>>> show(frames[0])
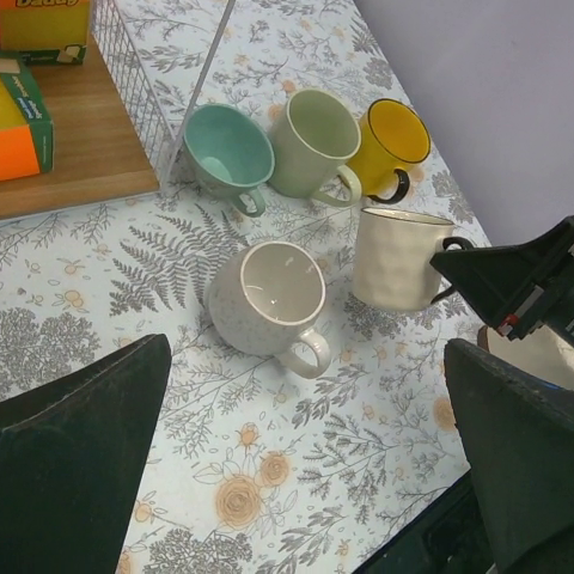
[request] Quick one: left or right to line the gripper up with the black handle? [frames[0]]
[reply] Right
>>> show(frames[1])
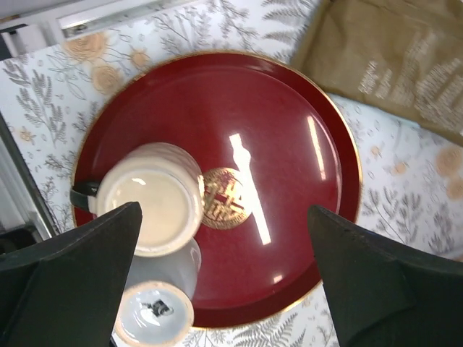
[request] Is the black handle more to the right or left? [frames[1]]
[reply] Left
